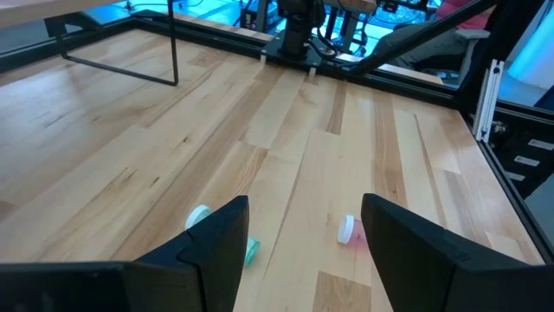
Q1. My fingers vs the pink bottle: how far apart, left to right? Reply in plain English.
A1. I'd say 5.5 centimeters to the right.

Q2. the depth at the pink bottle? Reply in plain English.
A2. Looks like 26.0 centimeters.

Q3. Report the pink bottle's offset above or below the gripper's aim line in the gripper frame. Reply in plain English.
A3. That's 10.2 centimeters down, gripper frame.

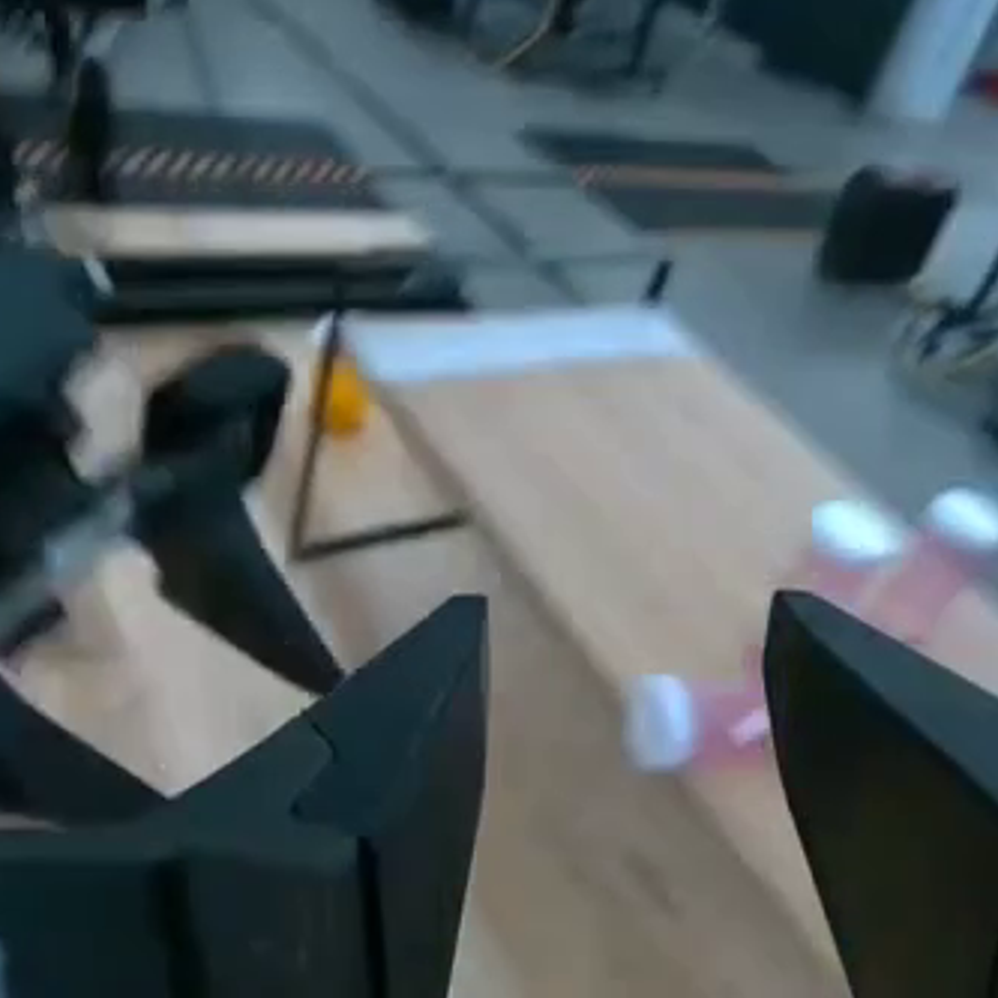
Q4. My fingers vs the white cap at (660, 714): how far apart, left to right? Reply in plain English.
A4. I'd say 2.6 centimeters to the right.

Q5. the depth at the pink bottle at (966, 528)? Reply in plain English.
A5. Looks like 34.2 centimeters.

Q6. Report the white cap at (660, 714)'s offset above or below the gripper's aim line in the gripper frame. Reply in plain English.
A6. That's 11.6 centimeters down, gripper frame.

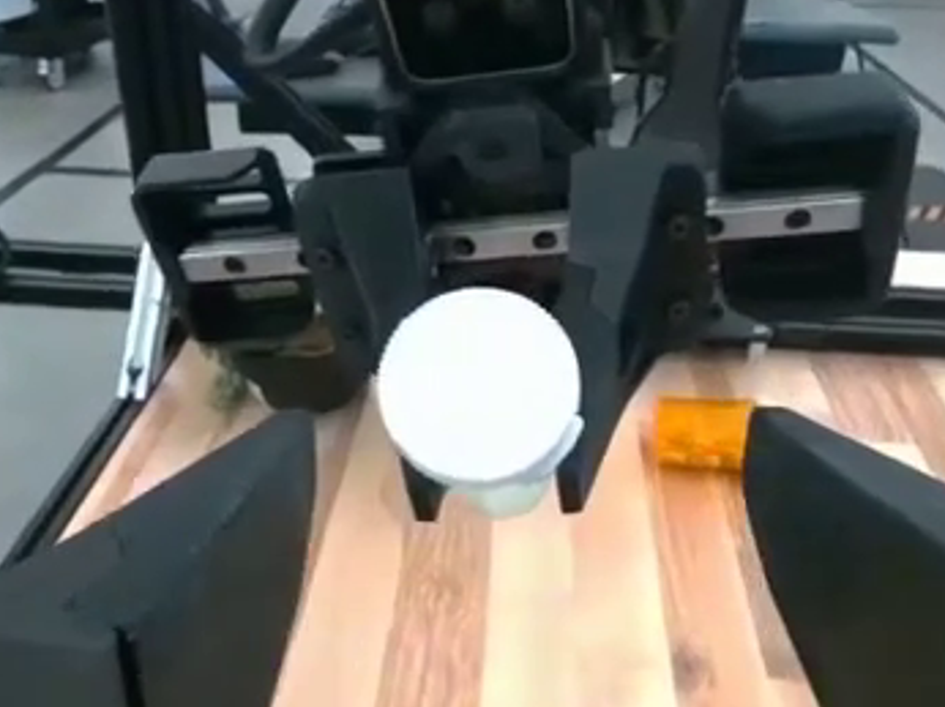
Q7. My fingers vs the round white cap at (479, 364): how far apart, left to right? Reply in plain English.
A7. I'd say 0.7 centimeters to the left.

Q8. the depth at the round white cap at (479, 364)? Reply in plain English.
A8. Looks like 11.9 centimeters.

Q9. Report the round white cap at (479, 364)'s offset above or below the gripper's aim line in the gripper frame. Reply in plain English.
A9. That's 0.5 centimeters up, gripper frame.

